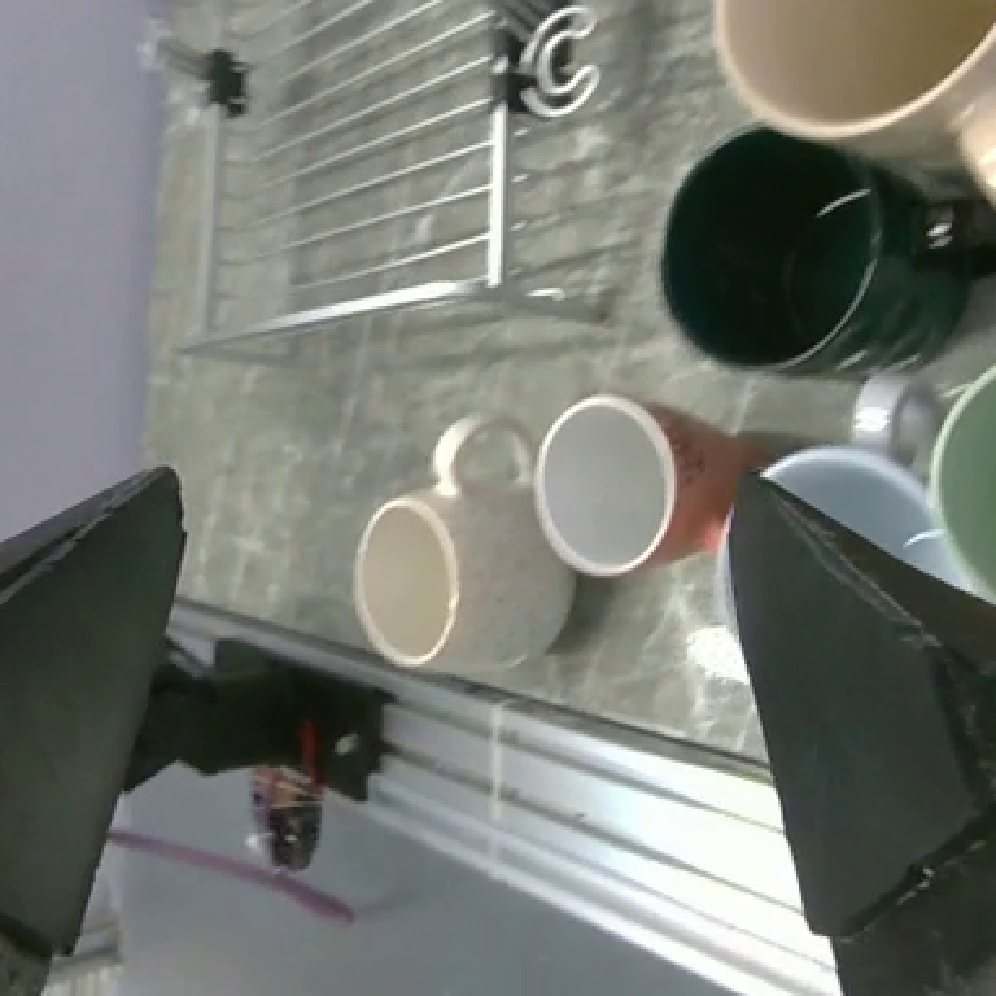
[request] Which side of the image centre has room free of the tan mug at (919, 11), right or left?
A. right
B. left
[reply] B.
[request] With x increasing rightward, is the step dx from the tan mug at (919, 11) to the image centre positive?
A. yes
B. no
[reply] B.
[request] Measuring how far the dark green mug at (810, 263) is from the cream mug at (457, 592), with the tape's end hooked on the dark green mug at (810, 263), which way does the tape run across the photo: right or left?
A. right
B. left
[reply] B.
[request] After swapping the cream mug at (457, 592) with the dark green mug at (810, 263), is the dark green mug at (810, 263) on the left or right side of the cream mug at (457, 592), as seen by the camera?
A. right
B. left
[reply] B.
